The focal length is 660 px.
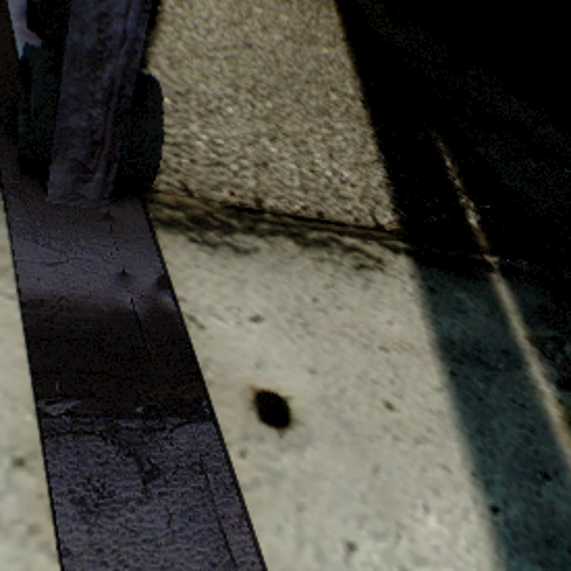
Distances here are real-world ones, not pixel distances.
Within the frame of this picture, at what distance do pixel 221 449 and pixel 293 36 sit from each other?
3.92 metres

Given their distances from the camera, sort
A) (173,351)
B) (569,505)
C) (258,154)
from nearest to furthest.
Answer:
(173,351), (569,505), (258,154)

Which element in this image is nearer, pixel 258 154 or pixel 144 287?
pixel 144 287

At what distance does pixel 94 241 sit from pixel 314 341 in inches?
33.5

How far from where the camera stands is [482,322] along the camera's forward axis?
3.12 m

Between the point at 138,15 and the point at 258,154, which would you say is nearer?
the point at 138,15

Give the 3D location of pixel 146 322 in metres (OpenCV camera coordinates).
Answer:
(-0.44, 0.14, 2.21)

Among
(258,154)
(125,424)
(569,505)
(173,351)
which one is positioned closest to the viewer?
(125,424)

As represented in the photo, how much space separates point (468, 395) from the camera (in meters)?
2.63

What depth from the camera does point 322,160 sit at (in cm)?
379

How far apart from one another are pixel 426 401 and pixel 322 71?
2990 mm

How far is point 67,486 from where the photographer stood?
1633 millimetres

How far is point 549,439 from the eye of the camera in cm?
260

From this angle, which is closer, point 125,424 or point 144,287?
point 125,424

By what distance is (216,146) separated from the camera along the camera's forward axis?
345 cm

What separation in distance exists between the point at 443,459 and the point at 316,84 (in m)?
3.02

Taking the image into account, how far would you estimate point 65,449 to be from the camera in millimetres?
1720

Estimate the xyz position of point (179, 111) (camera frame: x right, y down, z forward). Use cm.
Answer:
(-50, -81, 358)

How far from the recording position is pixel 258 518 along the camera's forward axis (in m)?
1.81

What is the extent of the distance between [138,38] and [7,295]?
0.88 m

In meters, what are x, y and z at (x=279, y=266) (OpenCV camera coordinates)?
(-0.02, -0.05, 2.84)

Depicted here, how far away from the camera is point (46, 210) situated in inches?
97.6

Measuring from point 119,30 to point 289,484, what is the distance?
145 centimetres
